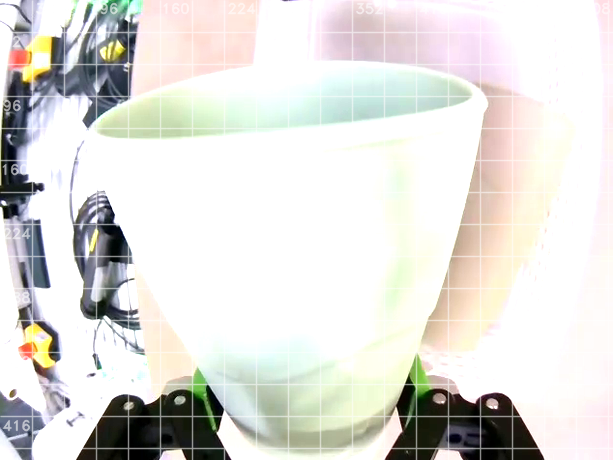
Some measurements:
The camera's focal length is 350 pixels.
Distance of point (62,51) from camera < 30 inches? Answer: Yes
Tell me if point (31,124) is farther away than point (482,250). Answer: Yes
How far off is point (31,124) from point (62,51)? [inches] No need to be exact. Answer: 8 inches
